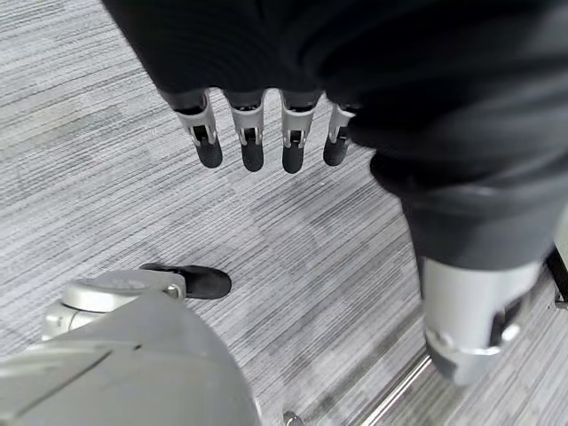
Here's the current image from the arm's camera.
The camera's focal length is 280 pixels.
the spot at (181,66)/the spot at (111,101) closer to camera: the spot at (181,66)
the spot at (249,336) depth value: 62.9 cm
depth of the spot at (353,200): 76.0 cm
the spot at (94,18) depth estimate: 57.3 cm
